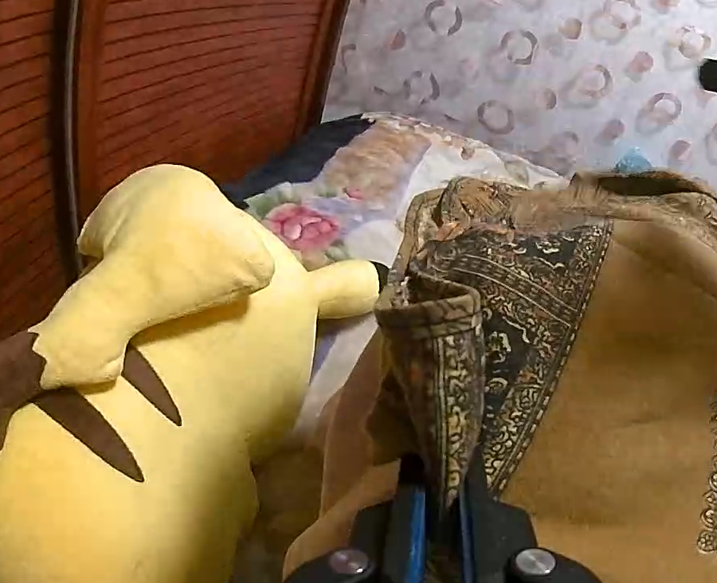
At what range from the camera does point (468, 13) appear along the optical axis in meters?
1.678

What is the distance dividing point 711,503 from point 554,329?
7.8 centimetres

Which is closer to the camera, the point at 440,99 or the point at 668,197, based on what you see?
the point at 668,197

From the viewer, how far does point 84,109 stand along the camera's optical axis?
0.470 m

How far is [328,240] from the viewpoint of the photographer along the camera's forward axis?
64.5 cm

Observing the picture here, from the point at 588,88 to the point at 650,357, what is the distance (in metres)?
1.911

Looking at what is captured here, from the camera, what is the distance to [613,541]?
0.099 m

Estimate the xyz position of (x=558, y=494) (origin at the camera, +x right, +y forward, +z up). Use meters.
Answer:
(0.051, 0.111, -0.052)

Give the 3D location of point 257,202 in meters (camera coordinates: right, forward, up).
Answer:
(-0.143, 0.673, 0.125)

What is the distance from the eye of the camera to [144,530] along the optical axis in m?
0.220

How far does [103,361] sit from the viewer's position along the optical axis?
0.823ft

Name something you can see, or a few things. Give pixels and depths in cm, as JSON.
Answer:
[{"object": "mustard patterned cloth", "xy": [640, 399], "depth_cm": 13.0}, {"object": "yellow plush", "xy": [131, 415], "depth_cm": 25.5}]

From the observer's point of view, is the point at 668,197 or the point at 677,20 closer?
the point at 668,197

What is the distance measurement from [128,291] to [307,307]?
0.163 metres

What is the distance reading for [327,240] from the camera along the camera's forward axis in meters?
0.645

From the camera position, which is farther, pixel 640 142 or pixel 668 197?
pixel 640 142

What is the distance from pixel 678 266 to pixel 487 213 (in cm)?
10.1

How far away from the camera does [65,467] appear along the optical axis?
0.208 meters
